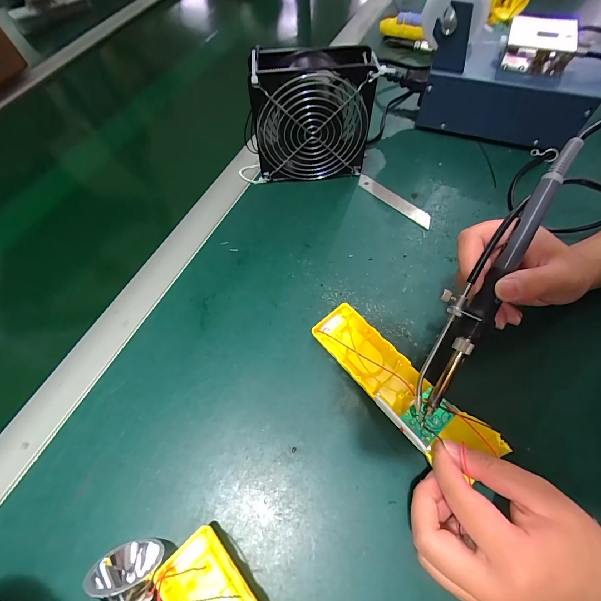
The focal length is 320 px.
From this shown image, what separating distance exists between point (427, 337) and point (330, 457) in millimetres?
135

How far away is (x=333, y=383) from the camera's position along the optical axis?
28.2 centimetres

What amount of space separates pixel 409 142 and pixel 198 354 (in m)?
0.368

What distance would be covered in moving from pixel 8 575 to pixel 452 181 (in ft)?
1.726

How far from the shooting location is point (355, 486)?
0.800 ft

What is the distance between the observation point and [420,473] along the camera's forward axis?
24.3 centimetres

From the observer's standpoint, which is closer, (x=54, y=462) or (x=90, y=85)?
(x=54, y=462)

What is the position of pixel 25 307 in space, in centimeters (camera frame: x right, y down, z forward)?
(-84.3, 2.1, 99.3)

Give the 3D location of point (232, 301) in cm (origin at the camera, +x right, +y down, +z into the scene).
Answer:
(-6.8, 0.1, 32.1)

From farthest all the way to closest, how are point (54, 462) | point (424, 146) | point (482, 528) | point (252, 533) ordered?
point (424, 146)
point (54, 462)
point (252, 533)
point (482, 528)

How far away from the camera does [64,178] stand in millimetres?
940

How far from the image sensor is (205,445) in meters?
0.262

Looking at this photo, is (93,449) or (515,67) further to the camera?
(515,67)

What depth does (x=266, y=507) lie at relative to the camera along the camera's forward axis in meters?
0.239

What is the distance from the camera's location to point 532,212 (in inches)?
8.67

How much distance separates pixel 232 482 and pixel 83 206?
1.069 metres

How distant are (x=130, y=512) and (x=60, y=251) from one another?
1.054 metres

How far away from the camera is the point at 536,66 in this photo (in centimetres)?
35.5

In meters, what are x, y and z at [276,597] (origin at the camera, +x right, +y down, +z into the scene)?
(-0.016, 0.196, 0.214)

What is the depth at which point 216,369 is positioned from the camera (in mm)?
293

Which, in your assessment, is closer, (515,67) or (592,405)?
(592,405)

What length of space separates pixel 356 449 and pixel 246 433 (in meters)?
0.089

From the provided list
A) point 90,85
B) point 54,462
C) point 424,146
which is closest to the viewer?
point 54,462
